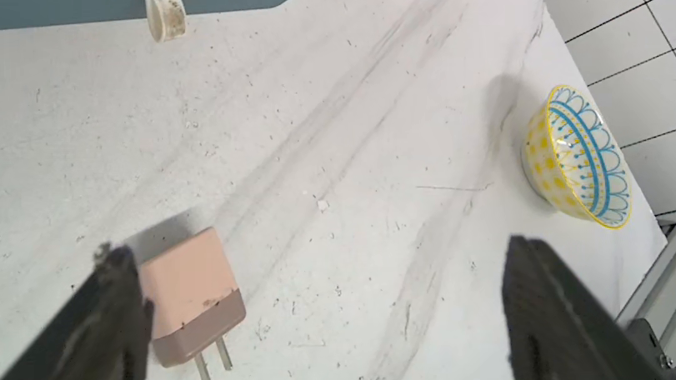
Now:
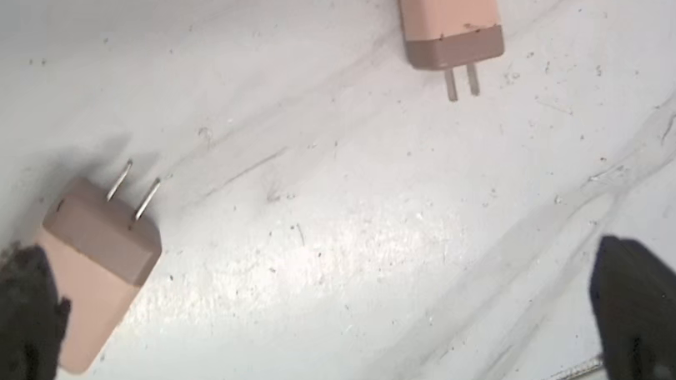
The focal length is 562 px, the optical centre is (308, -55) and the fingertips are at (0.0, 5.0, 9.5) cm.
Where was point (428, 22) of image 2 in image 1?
[166, 316]
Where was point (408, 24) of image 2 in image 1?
[152, 322]
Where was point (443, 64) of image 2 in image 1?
[190, 353]
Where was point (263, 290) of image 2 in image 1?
out of view
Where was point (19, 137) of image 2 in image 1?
out of view
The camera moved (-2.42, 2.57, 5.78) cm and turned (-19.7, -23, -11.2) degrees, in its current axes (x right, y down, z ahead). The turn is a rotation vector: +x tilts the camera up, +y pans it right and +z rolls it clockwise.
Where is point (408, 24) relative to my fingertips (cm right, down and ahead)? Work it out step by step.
In image 1: (152, 322)
Lens distortion: small
Without the rotation = (152, 322) rotated by (19.7, 23, 11.2) degrees = (347, 67)
Parallax in x = 347 − 408 = -61 px
Pixels from centre = 347 − 308 = 39 px
Depth = (focal length × move right − pixels from centre × move ahead) / parallax = (562 × (-2.42) − 39 × 5.78) / (-61) = (-1360.04 − 225.42) / (-61) = -1585.46 / (-61) = 26.0 cm
Right of the camera ≈ 4.6 cm
Down from the camera ≈ 3.4 cm
From the fingertips = (right, down, depth) − fingertips = (4.6, 3.4, 26.0) − (0.0, 5.0, 9.5) = (4.6, -1.6, 16.5) cm
If I closed now, would that point be between the fingertips? no
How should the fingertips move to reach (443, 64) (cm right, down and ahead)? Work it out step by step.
In image 1: (190, 353)
Lens distortion: small
Without the rotation = (190, 353) rotated by (19.7, 23, 11.2) degrees = (373, 99)
Parallax in x = 373 − 443 = -70 px
Pixels from centre = 373 − 308 = 65 px
Depth = (focal length × move right − pixels from centre × move ahead) / parallax = (562 × (-2.42) − 65 × 5.78) / (-70) = (-1360.04 − 375.7) / (-70) = -1735.74 / (-70) = 24.8 cm
Right of the camera ≈ 6.0 cm
Down from the camera ≈ 4.9 cm
From the fingertips = (right, down, depth) − fingertips = (6.0, 4.9, 24.8) − (0.0, 5.0, 9.5) = (6.0, -0.1, 15.3) cm
If I closed now, would that point be between the fingertips? no
